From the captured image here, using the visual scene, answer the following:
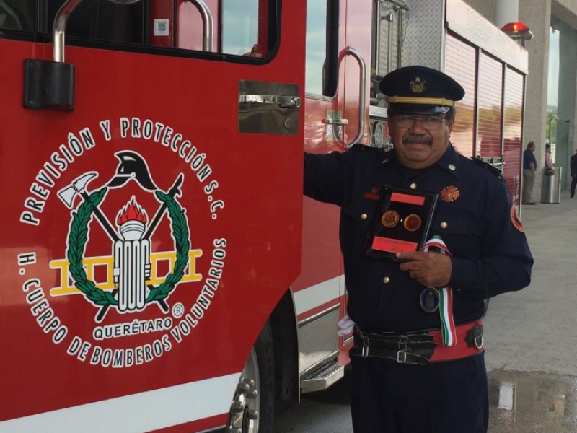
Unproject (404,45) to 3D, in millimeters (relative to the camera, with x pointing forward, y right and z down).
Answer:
(5559, 781, -1144)

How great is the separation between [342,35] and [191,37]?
1.53 meters

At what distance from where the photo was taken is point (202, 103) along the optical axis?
235cm

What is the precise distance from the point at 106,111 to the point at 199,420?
37.7 inches

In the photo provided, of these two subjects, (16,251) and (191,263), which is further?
(191,263)

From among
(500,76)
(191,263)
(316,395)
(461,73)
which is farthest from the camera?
(500,76)

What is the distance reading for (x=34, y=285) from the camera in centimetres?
200

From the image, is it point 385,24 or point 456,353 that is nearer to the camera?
point 456,353

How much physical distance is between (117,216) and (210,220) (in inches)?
12.5

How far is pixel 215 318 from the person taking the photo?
243 centimetres

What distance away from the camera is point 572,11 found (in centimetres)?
2594

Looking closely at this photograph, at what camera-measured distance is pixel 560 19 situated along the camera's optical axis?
2694 centimetres

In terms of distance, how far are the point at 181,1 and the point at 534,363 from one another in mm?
4148

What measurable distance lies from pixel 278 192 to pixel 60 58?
0.86 meters

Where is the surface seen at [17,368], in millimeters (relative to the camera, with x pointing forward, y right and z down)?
(2006, -655, 367)

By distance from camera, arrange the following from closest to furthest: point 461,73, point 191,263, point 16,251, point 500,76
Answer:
point 16,251 → point 191,263 → point 461,73 → point 500,76

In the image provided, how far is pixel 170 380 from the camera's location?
2.33 m

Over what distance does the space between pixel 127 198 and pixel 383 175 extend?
2.87ft

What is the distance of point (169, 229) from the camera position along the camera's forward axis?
89.5 inches

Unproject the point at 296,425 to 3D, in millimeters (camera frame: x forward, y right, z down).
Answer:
(4398, 40, 1108)

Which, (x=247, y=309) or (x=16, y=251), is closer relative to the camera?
(x=16, y=251)

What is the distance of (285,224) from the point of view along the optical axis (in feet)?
8.58

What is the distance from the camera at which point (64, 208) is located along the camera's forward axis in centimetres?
205
